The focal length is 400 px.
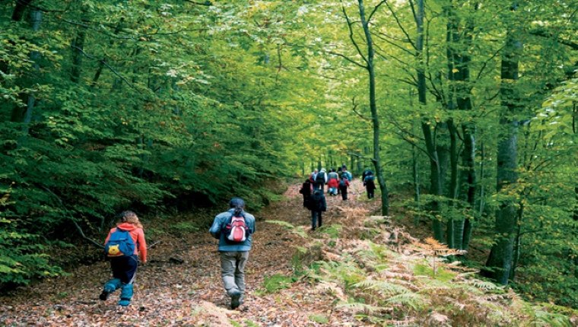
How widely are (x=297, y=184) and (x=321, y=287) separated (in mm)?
28587

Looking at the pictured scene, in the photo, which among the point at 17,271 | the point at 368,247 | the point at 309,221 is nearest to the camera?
the point at 17,271

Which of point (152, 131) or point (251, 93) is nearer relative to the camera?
point (152, 131)

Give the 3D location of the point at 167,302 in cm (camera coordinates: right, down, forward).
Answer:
(-240, 275, 796)

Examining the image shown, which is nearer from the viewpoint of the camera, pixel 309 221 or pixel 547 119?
pixel 547 119

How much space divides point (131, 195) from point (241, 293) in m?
8.34

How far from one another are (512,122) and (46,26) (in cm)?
1262

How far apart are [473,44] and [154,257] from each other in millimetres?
11357

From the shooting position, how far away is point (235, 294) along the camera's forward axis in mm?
6785

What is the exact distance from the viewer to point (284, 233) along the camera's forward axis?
16219 millimetres

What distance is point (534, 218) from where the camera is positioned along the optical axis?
13.2 meters

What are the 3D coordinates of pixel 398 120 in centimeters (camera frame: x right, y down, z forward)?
(391, -153, 1430)

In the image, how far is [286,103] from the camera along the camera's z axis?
15438 millimetres

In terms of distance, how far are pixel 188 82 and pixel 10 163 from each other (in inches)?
152

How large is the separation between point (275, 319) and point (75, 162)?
6.49 m

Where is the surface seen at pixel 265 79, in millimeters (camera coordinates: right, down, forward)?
(-912, -3198, 15297)

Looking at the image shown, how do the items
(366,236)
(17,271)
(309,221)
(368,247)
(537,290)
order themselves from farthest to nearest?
1. (309,221)
2. (537,290)
3. (366,236)
4. (368,247)
5. (17,271)

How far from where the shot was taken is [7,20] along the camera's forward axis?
834 centimetres

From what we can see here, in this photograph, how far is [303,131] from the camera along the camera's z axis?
18.4 metres

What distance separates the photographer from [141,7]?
920 centimetres

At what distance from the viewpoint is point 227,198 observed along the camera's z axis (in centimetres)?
1947

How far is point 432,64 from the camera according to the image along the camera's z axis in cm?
1220
